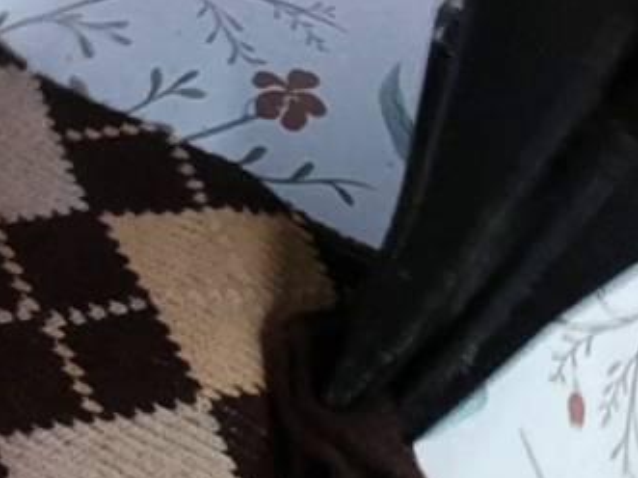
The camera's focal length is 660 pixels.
Of point <164, 477> and point <532, 413>, which sits deeper in the scene?
Answer:
Point <532, 413>.
For my depth test, please say which of point <608, 182> and point <70, 187> is the farther object.
Answer:
Point <70, 187>.
Which of point <627, 151> and point <338, 105> is the camera farther from?
Answer:
Point <338, 105>.
How far is point <613, 259> from me, looking through this camera? No need to be exact.
Answer:
8 cm.
